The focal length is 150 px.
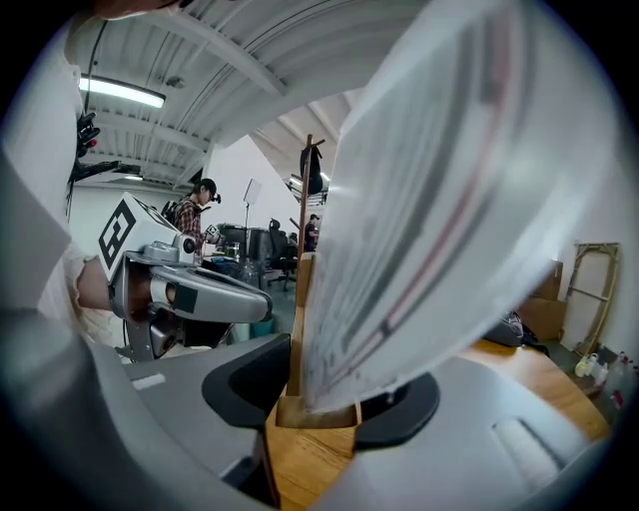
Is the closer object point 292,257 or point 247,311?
point 247,311

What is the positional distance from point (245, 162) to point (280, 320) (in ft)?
10.357

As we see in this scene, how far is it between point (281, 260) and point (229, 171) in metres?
1.959

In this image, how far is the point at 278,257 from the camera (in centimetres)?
251.1

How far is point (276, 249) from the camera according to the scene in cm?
240.7

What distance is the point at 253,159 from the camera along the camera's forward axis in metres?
2.914

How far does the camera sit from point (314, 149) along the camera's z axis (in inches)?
31.35

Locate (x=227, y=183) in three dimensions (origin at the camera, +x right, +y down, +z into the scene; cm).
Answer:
(-167.5, -138.4, 236.6)

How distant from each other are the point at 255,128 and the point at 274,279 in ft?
7.932

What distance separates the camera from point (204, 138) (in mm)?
1938

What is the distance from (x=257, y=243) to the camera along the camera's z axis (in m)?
3.253

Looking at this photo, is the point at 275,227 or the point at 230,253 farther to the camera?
the point at 275,227

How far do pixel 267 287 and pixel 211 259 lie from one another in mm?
1290

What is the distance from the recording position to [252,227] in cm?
326.4

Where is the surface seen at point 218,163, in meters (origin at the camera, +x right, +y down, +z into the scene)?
(-1.713, -1.631, 2.056)

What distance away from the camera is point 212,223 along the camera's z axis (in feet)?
7.330

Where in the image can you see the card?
(450, 190)

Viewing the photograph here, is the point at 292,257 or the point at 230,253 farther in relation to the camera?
the point at 292,257
